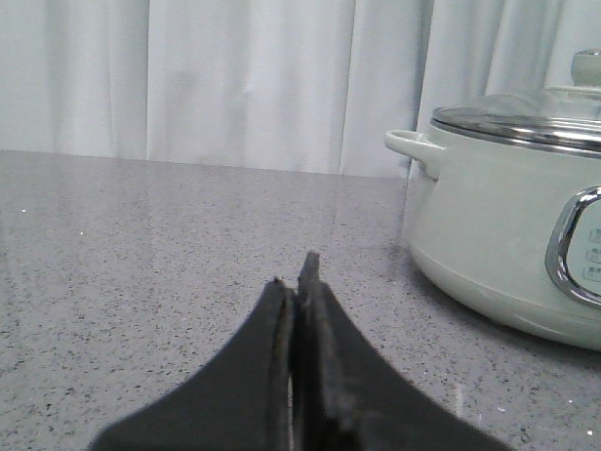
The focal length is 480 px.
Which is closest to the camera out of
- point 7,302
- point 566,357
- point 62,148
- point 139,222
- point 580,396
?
point 580,396

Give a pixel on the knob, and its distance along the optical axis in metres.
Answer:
[592, 67], 0.342 metres

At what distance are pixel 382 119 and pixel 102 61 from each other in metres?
0.436

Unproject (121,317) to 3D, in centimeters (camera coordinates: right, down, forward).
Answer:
(-11.9, 6.1, 32.3)

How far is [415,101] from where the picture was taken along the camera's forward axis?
74.8cm

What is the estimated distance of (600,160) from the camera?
27.0 centimetres

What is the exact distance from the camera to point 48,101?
736 millimetres

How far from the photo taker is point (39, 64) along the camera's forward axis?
0.716 m

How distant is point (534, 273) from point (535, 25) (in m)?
0.573

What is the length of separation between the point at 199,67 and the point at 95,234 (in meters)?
0.364

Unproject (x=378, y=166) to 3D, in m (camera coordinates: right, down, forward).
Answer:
(0.128, -0.097, 0.783)

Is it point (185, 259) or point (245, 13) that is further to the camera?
point (245, 13)

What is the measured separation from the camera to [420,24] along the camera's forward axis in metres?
0.711

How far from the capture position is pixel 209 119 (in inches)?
29.64

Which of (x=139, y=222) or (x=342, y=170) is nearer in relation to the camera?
(x=139, y=222)

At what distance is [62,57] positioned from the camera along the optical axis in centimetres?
71.3

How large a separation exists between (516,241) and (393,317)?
100 mm

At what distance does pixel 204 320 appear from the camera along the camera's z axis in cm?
32.6
